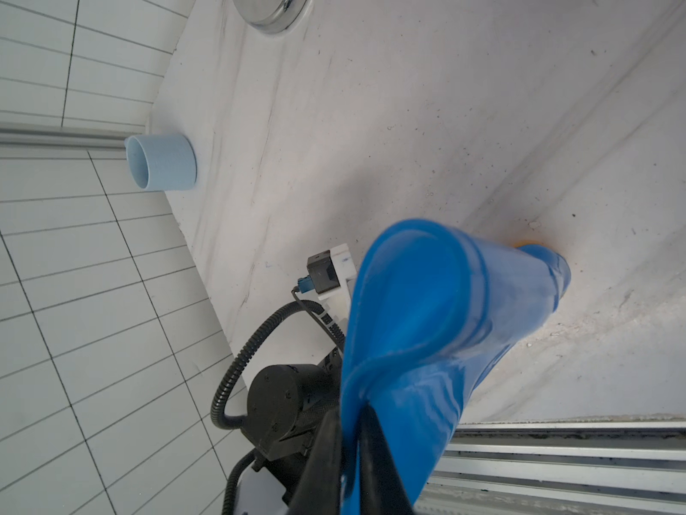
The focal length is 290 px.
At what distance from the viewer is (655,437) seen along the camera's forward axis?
0.801 ft

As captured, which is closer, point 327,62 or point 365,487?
point 365,487

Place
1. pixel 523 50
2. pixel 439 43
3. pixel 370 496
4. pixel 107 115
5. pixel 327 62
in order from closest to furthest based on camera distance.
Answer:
pixel 370 496, pixel 523 50, pixel 439 43, pixel 327 62, pixel 107 115

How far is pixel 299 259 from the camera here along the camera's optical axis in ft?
1.559

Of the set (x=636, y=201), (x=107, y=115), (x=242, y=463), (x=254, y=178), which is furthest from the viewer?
(x=107, y=115)

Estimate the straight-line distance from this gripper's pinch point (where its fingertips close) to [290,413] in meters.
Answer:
0.181

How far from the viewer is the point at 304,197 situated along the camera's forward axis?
436 mm

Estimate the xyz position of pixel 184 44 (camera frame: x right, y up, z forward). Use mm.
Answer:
(-283, 355, 528)

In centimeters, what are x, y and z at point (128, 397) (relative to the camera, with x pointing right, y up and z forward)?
(-40.4, -24.6, 56.1)

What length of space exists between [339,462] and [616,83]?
307mm

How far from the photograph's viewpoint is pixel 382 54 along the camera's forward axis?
1.037 feet

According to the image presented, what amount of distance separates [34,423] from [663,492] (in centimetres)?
81.4

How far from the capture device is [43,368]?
0.502 meters

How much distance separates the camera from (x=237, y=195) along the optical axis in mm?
536

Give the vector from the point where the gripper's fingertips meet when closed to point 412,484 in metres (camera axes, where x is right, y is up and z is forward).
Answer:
(0.022, -0.031, 0.015)

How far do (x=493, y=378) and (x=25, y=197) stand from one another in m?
0.836

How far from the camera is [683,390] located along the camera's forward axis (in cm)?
22.6

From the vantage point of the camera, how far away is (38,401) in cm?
48.6

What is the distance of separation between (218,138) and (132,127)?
298 millimetres

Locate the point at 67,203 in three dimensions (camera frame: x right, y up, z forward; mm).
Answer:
(-554, 102, 603)

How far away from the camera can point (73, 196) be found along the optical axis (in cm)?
61.4

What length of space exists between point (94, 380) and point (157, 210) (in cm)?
35.7

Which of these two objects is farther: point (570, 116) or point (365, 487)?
point (570, 116)

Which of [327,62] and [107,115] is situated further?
[107,115]

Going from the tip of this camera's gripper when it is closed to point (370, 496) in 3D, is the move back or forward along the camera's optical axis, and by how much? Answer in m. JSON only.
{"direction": "back", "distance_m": 0.032}

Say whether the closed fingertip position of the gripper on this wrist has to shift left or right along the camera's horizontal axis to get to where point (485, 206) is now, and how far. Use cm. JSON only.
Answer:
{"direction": "right", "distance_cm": 14.1}

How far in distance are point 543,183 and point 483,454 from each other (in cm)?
31.1
